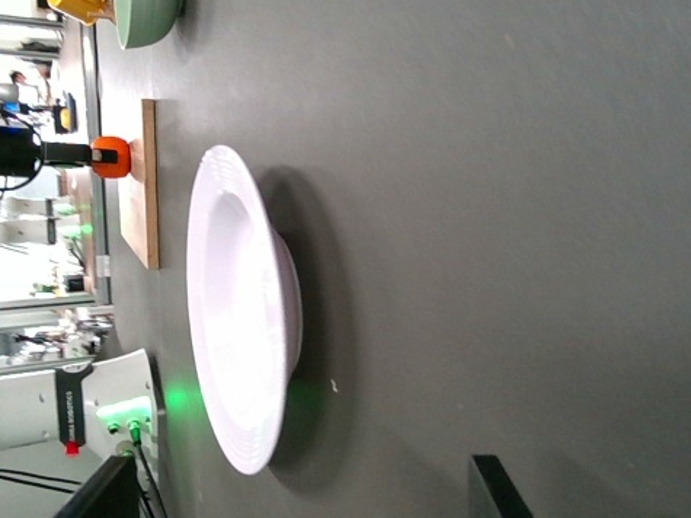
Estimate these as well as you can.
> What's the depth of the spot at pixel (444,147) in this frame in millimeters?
Depth: 219 mm.
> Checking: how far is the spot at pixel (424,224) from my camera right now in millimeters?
The spot at pixel (424,224) sits about 233 mm away.
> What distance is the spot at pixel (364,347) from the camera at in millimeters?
Approximately 281 mm.
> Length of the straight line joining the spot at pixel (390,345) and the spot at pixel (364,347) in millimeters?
~24 mm
